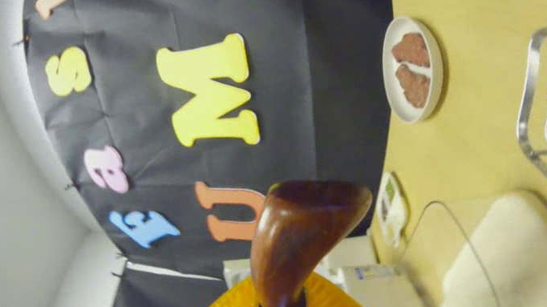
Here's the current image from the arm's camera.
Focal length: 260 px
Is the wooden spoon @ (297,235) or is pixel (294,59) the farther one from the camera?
pixel (294,59)

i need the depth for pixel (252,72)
64.8 cm

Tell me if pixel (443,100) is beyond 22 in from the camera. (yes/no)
no

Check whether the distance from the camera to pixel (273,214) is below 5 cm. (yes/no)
no

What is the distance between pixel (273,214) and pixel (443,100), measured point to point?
37.9 cm

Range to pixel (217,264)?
109.1 cm

